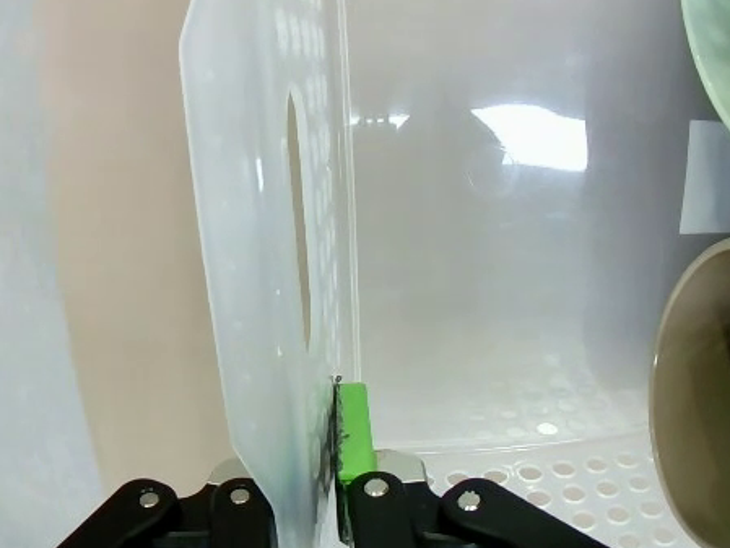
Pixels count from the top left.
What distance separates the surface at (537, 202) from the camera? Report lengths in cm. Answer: Roughly 20.0 centimeters.
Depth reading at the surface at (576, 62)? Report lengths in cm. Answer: 18.2 centimeters or so.
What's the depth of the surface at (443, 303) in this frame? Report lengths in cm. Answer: Estimated at 21.2 centimeters.
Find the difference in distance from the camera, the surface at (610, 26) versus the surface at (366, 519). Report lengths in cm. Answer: It's 8.0 centimeters deeper.
